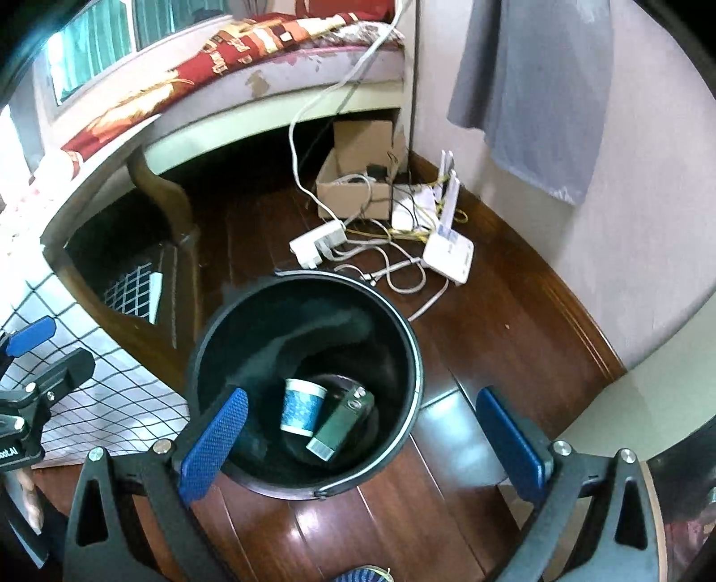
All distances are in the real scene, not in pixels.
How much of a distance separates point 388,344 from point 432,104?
75.7 centimetres

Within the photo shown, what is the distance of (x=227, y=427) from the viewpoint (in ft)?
0.29

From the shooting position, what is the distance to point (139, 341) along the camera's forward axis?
25.6 cm

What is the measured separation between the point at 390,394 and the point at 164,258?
65.6cm

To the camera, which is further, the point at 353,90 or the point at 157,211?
the point at 353,90

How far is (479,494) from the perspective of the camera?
0.36 m

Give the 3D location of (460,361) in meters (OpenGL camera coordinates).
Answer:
(0.191, -0.103, -0.500)

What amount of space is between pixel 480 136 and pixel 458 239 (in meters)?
0.29

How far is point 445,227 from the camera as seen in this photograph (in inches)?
25.17

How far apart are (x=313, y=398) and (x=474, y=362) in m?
0.31

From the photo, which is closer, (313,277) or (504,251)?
(313,277)

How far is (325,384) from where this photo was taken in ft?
1.50

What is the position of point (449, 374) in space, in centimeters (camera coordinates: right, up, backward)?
(16.7, -12.3, -48.8)

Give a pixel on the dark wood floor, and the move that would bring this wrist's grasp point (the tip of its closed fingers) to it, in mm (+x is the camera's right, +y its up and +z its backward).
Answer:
(492, 323), offset (281, 5, -413)

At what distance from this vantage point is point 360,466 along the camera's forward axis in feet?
0.64

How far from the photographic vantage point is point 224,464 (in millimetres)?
192

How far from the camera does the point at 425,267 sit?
594 millimetres

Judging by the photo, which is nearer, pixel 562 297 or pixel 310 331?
pixel 310 331
